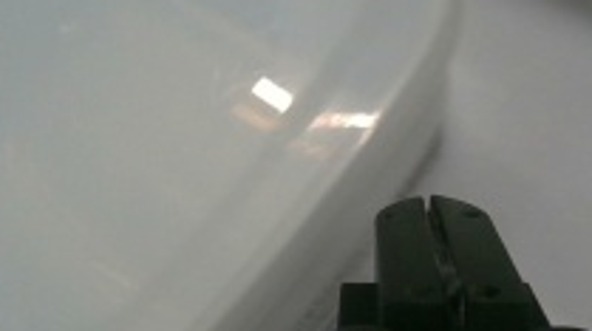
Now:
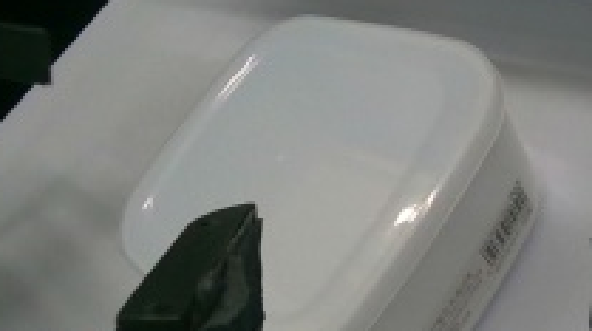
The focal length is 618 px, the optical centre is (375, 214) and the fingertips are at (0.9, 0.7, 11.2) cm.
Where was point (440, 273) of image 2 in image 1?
[324, 261]
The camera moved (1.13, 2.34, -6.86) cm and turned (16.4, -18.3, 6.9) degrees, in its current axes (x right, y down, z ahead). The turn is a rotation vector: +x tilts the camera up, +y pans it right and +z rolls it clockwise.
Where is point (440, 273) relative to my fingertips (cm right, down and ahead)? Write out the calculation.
Same point in image 1: (324, 261)
Lens distortion: small
Without the rotation = (324, 261) rotated by (-16.4, 18.3, -6.9) degrees = (547, 447)
Disparity in y = 447 - 273 = 174 px
Pixels from centre = 447 - 214 = 233 px
Depth = (focal length * move down - pixels from centre * move ahead) / disparity = (618 * 2.34 - 233 * (-6.86)) / 174 = (1446.12 - (-1598.38)) / 174 = 3044.5 / 174 = 17.5 cm
Right of the camera = (x - centre x) * depth / focal length = (440 - 375) * 17.5 / 618 = 1.8 cm
Down from the camera = (y - centre y) * depth / focal length = (273 - 214) * 17.5 / 618 = 1.7 cm
Offset = (right, down, depth) - fingertips = (1.8, 1.7, 17.5) - (0.9, 0.7, 11.2) = (0.9, 1.0, 6.3) cm
Between the fingers? no
